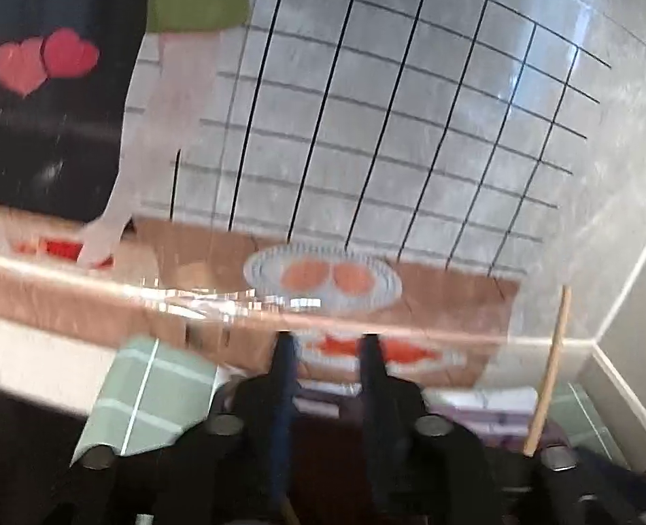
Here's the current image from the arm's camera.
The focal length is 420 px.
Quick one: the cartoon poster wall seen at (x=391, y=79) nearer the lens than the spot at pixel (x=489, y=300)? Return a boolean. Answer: true
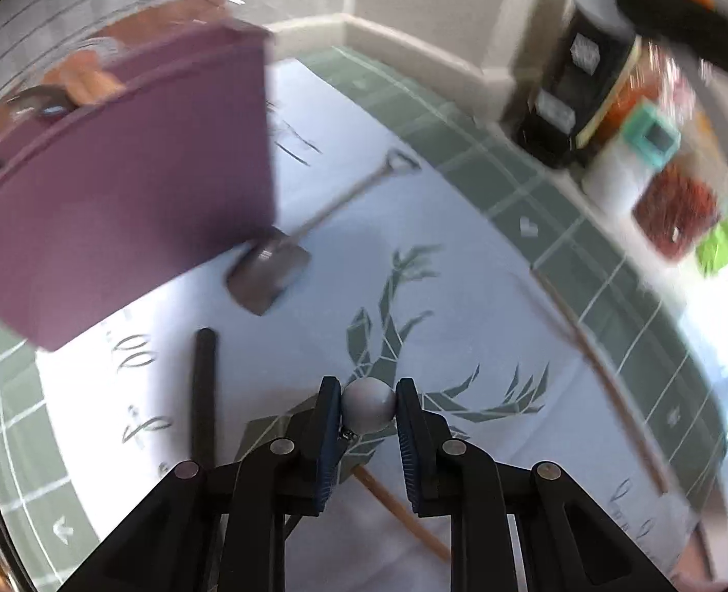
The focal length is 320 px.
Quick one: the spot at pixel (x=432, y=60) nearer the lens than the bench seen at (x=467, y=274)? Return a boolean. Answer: false
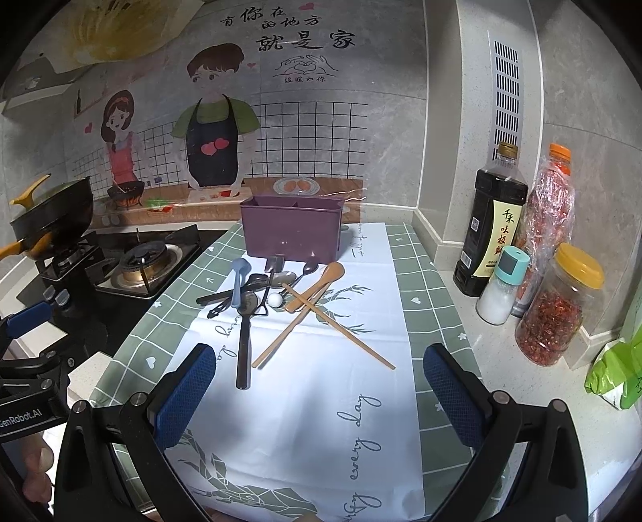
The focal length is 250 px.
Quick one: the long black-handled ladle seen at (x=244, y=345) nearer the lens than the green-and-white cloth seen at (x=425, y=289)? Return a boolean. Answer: true
